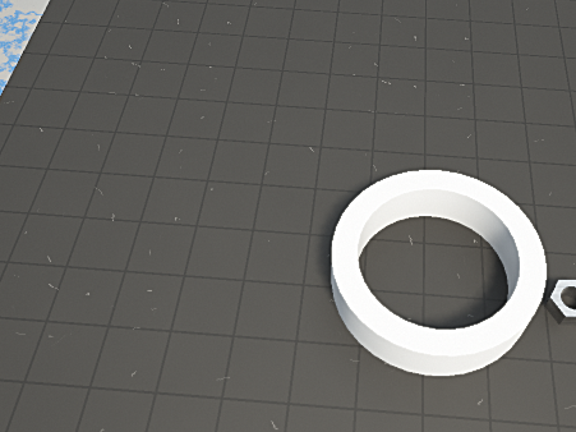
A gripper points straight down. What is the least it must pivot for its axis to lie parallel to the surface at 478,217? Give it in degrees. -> 0
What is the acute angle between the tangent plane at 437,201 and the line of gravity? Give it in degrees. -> 0
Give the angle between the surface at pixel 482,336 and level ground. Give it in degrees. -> 0
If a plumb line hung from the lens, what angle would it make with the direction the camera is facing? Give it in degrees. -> 34
